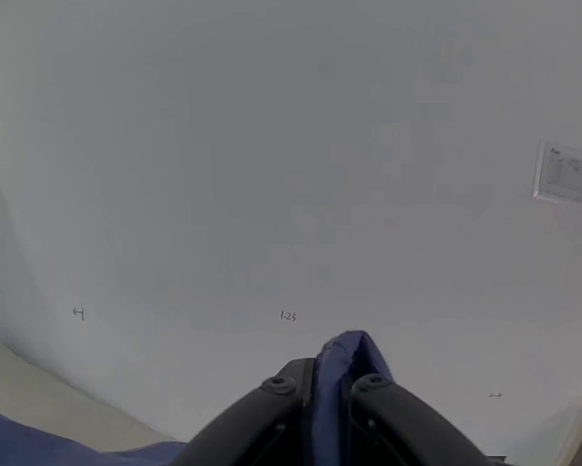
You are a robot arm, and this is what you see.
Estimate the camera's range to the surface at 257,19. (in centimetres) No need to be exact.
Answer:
86 centimetres
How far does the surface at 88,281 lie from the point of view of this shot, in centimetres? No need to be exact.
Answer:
99 centimetres
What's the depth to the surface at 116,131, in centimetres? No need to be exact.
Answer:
95 centimetres
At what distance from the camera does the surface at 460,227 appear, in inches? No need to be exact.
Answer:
33 inches
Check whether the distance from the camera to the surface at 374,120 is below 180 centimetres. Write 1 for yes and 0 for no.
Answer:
1
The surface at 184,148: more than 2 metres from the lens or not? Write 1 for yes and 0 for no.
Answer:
0
